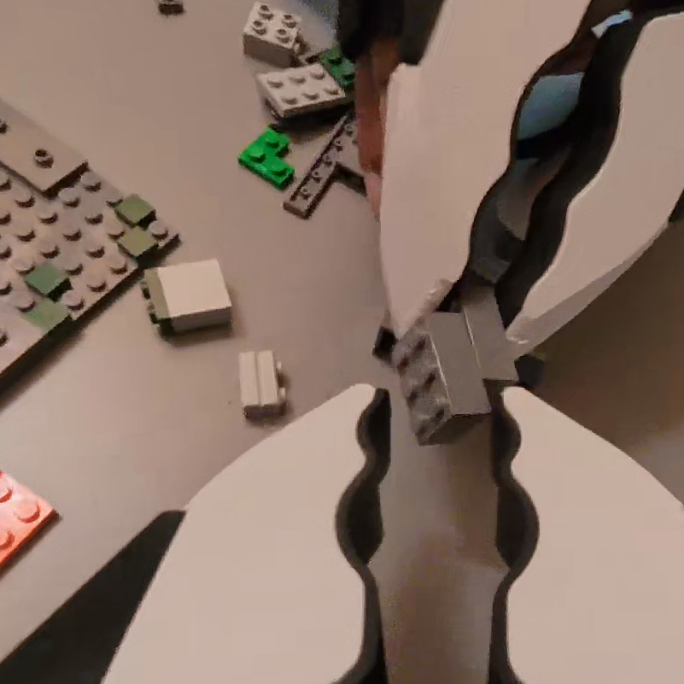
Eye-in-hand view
how far point (525,80) from point (607,668)
A: 2.1in
B: 4.5in

B

what is distance of point (487,2) to the camera
A: 8.4in
B: 5.4in

B

Is the separation between point (135,438) and the camera under 16in?
A: Yes
B: No

A

